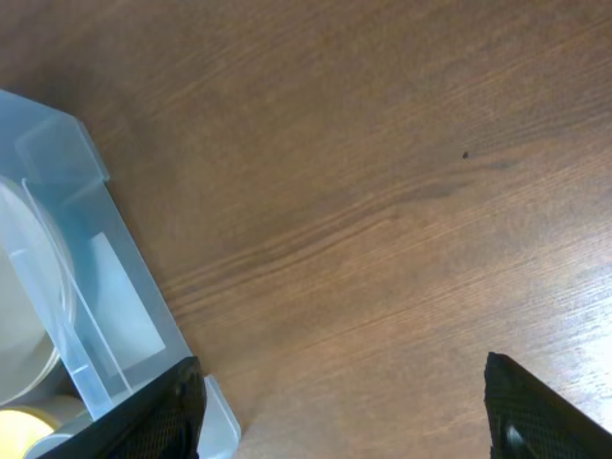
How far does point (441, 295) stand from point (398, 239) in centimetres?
5.8

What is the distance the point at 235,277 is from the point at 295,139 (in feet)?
0.431

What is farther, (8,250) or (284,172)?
(284,172)

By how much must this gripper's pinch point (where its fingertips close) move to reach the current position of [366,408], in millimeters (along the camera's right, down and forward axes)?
(46, 120, 260)

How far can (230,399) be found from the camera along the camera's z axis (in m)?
0.385

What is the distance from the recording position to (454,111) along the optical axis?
315mm

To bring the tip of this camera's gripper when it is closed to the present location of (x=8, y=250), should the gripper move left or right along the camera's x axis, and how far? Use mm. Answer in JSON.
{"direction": "left", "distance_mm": 188}

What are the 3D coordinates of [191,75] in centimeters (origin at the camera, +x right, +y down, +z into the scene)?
(-9.8, -13.3, 36.5)

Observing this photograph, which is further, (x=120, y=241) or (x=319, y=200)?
(x=120, y=241)

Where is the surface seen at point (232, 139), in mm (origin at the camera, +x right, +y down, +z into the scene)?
(-62, -77, 361)

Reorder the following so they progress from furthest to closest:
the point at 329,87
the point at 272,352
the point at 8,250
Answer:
the point at 272,352, the point at 329,87, the point at 8,250

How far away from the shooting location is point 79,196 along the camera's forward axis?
391mm

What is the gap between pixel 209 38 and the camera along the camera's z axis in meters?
0.358

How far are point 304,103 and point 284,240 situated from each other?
115mm

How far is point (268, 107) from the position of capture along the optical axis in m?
0.351

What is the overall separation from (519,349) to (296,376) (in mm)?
188

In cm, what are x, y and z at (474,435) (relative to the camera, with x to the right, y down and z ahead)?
(14.1, 17.2, 33.4)

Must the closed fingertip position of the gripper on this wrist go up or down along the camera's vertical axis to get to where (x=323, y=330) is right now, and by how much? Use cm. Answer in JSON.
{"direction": "down", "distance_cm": 5.3}

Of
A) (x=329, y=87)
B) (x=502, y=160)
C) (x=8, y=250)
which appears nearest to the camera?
(x=8, y=250)

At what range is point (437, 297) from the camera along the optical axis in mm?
331

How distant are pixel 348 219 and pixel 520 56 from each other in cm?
18.2

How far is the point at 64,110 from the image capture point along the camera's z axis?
1.305 ft

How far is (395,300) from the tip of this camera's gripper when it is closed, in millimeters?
255

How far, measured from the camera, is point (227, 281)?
374 mm

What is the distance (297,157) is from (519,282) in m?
0.206

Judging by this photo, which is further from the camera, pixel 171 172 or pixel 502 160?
pixel 171 172

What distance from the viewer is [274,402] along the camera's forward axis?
0.374 meters
